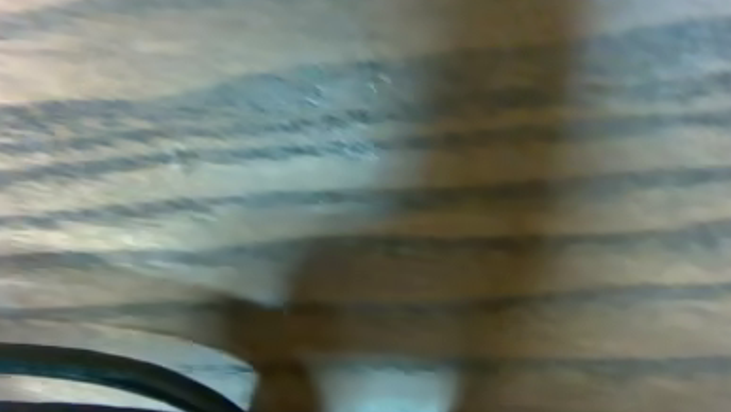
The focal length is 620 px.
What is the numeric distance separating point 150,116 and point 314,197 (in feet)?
0.08

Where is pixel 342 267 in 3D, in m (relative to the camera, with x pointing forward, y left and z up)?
(0.087, 0.003, -0.009)

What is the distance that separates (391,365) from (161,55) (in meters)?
0.05

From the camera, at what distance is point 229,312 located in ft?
0.30

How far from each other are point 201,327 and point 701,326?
0.238 ft

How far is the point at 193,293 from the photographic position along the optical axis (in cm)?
9.1

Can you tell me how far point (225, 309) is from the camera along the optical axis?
0.299 feet

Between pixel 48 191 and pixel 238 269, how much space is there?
0.098 feet

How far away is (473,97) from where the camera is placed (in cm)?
7.9

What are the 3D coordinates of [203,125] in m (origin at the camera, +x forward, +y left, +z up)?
(0.084, 0.022, 0.011)

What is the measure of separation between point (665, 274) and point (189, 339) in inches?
2.74

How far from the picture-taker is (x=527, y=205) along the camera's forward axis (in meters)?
0.08

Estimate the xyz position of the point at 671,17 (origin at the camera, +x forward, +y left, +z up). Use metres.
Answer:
(0.074, -0.036, 0.022)

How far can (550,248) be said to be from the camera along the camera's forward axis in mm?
83

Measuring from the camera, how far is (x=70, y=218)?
0.09m

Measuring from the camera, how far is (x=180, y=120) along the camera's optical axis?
0.276ft

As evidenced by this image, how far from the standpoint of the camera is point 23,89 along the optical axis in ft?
0.28
